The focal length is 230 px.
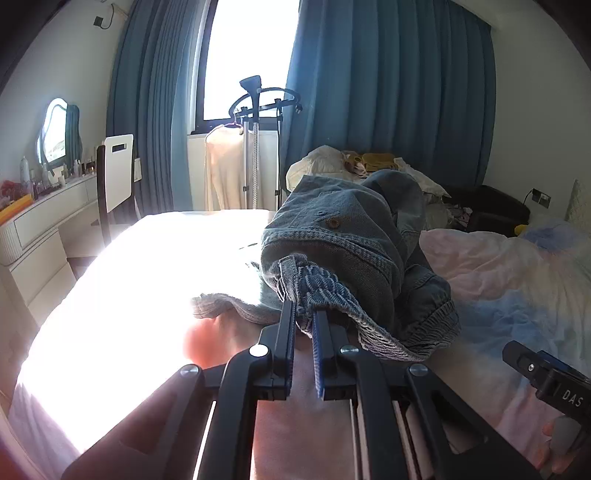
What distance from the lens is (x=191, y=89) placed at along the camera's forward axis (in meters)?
1.161

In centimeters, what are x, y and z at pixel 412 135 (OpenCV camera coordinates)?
(80.1, -80.1, 132.0)

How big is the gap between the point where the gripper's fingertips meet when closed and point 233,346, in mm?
160

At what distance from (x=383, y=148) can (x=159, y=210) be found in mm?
1668

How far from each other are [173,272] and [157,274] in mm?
29

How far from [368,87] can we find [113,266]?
159.3 centimetres

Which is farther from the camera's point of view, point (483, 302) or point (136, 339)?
point (483, 302)

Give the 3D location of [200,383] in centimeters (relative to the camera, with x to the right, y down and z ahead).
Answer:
(-3.4, 4.6, 6.2)

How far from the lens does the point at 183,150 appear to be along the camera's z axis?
4.268 feet

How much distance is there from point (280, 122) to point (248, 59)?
72.9 centimetres

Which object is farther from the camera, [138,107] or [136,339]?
[138,107]

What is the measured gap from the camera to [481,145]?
1.329 metres

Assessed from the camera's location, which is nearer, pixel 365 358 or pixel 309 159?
pixel 365 358

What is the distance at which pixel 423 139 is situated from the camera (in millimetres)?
1326

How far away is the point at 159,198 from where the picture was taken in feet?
4.565

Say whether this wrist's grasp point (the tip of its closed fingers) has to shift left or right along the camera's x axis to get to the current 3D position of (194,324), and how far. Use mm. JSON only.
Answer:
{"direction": "left", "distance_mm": 137}

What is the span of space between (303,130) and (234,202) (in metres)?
0.627

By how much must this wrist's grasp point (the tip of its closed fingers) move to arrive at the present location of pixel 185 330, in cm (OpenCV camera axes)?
(-14.5, 7.0, 11.9)

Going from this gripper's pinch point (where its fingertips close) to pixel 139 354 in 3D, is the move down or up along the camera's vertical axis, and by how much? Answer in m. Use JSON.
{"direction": "down", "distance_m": 0.094}

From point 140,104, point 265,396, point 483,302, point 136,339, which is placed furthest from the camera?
point 140,104

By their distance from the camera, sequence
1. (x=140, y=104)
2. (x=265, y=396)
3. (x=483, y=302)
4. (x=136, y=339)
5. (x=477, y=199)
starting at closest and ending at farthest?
(x=265, y=396), (x=136, y=339), (x=483, y=302), (x=140, y=104), (x=477, y=199)

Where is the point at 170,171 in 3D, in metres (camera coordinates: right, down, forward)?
(-0.891, -0.528, 1.307)

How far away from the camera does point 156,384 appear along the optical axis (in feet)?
0.575

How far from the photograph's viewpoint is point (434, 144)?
1303 mm

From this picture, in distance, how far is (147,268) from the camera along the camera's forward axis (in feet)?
1.109

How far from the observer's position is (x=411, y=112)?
4.046ft

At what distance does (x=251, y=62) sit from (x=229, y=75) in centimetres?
18.2
